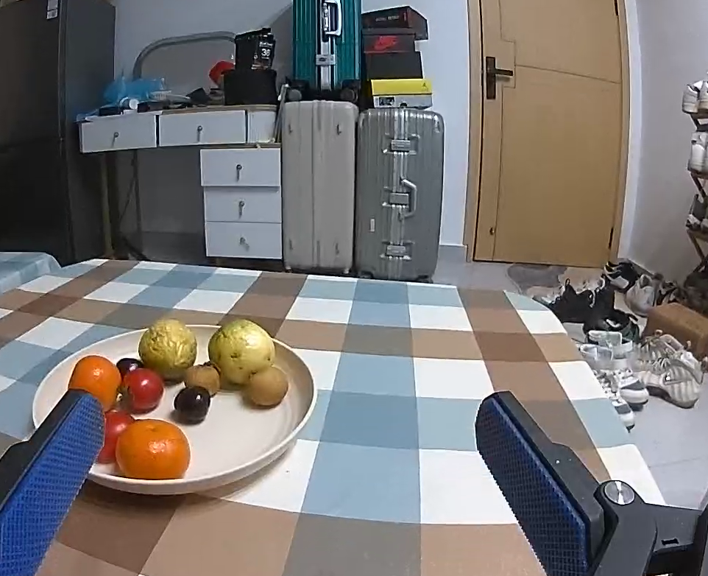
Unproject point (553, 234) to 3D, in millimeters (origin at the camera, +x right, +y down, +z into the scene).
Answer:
(1096, -278, 2293)

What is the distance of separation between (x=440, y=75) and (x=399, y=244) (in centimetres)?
94.7

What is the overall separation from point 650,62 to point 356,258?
6.344 feet

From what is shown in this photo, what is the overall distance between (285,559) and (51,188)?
221.2cm

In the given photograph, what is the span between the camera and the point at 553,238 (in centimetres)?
230.0

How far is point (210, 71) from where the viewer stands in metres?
2.05

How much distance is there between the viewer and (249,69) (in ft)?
5.52

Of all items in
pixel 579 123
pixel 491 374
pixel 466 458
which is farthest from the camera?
pixel 579 123

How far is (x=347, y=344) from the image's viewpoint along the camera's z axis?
42.1 centimetres

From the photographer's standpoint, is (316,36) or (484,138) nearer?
(316,36)

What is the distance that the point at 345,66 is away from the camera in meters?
1.68

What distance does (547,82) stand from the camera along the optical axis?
6.643ft

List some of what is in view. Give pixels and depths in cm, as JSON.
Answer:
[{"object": "cream plate", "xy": [277, 425], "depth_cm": 29.2}]

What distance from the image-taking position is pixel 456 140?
215.9 centimetres

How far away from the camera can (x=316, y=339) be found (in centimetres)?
42.8

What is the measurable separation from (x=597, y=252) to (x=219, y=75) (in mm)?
2201

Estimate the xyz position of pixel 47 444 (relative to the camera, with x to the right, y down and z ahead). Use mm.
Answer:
(-61, 33, 72)

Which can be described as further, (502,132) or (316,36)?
(502,132)
